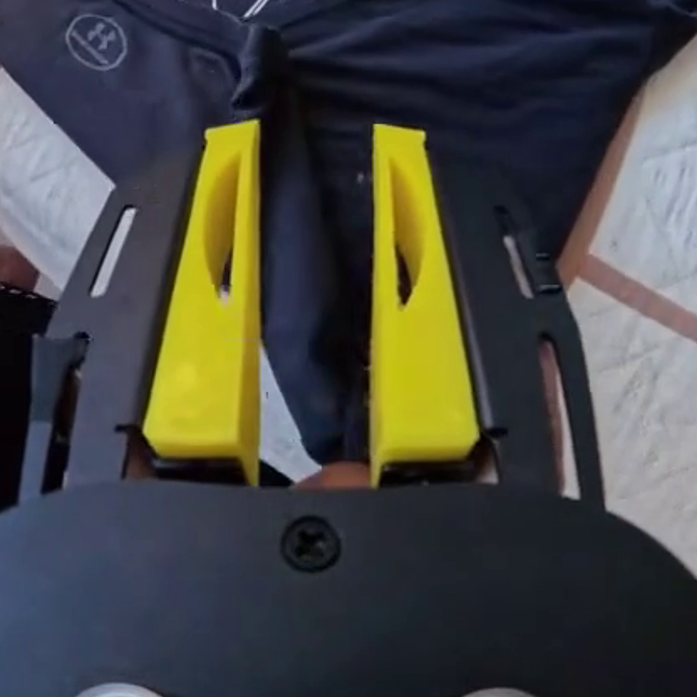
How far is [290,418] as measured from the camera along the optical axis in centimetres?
22.0

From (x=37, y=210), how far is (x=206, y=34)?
15.0cm

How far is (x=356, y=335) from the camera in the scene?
20.0 cm

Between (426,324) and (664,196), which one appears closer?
(426,324)

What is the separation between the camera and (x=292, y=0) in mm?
198

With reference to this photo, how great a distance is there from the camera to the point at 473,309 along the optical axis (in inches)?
3.10

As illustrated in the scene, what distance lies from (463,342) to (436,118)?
0.514 feet

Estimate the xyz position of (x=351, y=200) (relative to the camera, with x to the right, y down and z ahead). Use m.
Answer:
(0.001, -0.065, 0.200)

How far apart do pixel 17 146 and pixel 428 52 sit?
0.826 feet

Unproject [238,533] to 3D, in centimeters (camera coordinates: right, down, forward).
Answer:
(-1.2, 2.2, 5.5)

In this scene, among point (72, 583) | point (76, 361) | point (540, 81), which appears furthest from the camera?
point (540, 81)

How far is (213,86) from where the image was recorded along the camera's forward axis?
0.674ft

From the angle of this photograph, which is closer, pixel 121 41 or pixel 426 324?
pixel 426 324

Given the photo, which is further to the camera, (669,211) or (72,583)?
(669,211)

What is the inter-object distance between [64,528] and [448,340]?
61mm

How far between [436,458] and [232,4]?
25.3 centimetres

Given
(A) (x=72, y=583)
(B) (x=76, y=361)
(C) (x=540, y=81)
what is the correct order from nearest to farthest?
1. (A) (x=72, y=583)
2. (B) (x=76, y=361)
3. (C) (x=540, y=81)

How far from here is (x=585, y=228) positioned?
0.193m

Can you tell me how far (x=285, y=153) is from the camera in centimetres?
19.5

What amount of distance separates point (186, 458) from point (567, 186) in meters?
0.187

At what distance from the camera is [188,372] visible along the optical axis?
0.070 metres

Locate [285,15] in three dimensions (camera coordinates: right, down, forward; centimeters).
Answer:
(-3.2, -16.9, 19.8)

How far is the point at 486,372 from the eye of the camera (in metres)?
0.073
